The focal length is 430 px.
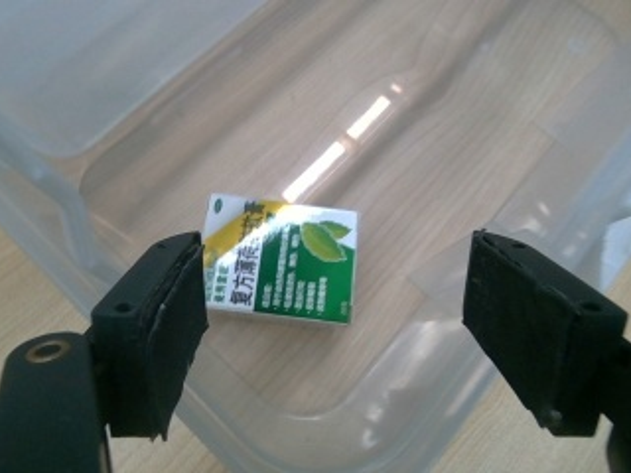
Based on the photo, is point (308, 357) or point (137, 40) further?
point (137, 40)

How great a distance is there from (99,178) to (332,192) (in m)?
0.121

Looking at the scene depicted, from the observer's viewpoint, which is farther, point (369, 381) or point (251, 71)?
point (251, 71)

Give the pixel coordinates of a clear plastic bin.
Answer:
(22, 186)

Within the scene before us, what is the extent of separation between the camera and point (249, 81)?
238 millimetres

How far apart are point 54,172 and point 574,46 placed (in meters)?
0.310

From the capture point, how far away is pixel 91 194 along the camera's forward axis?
0.210m

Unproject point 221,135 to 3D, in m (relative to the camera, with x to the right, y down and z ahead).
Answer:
(-0.051, -0.055, 0.227)

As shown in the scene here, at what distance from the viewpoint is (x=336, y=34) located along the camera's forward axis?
0.253m

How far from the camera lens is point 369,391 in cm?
20.0

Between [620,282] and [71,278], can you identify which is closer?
[71,278]

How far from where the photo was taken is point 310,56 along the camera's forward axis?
24.7 centimetres

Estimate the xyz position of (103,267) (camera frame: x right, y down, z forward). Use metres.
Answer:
(-0.103, 0.015, 0.201)

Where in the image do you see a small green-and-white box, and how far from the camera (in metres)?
(284, 259), 0.163 metres

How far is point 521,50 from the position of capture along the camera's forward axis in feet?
0.868

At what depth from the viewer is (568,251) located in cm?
23.1

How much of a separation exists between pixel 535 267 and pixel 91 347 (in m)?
0.080

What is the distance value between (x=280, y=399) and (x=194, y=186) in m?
0.113

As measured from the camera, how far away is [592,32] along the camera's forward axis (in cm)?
27.4
